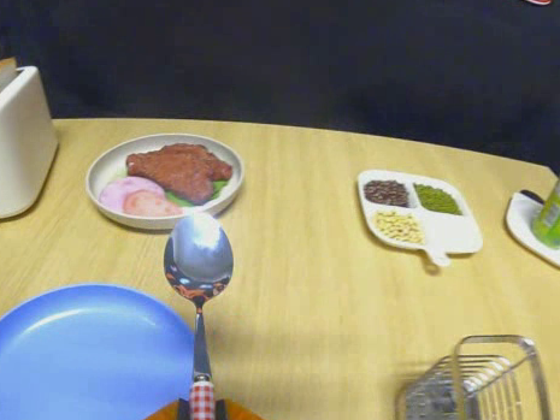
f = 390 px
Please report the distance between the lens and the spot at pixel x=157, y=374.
27.3 cm
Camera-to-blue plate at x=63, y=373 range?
25.9 cm
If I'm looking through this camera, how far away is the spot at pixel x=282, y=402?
27.4 cm
